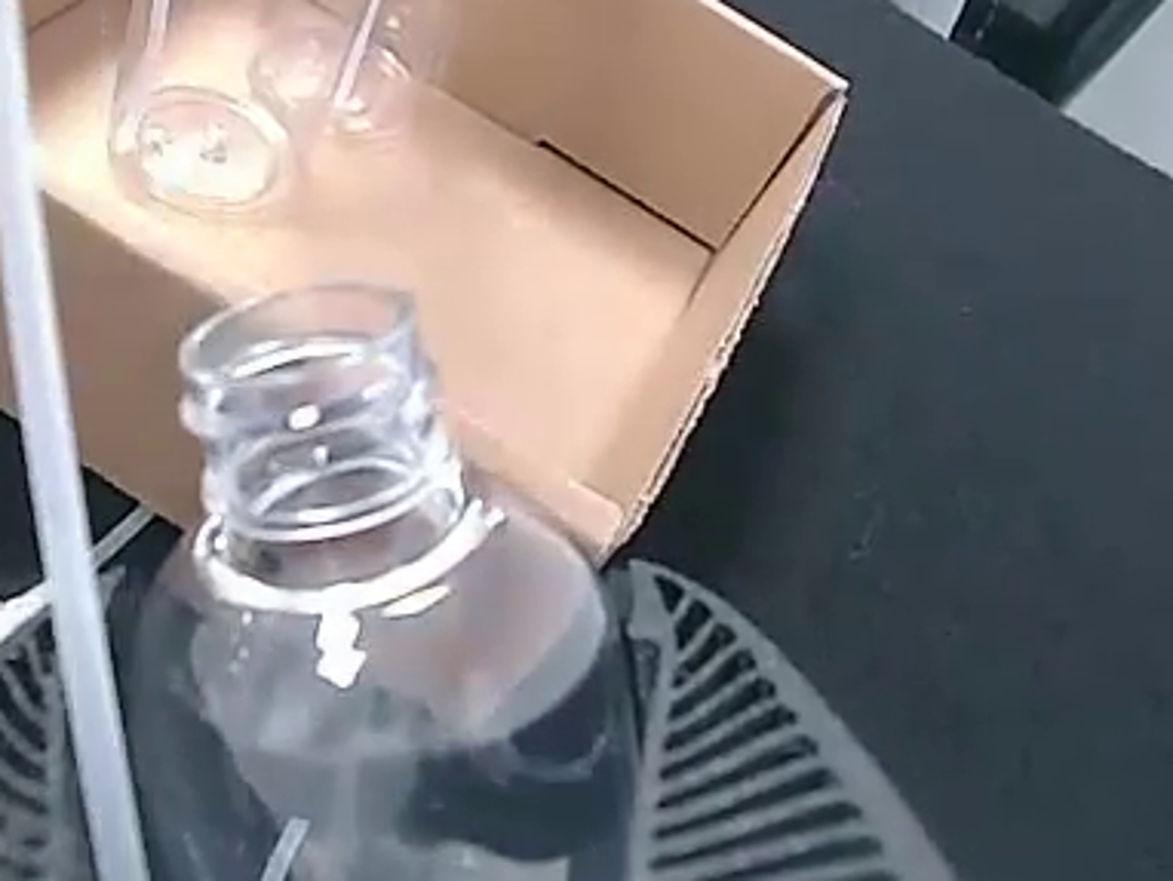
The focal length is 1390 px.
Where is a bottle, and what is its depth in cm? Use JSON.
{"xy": [385, 704], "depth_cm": 10.3}
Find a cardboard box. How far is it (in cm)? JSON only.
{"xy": [584, 204], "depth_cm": 31.4}
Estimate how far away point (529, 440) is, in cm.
26.4
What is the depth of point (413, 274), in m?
0.282
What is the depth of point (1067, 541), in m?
0.293
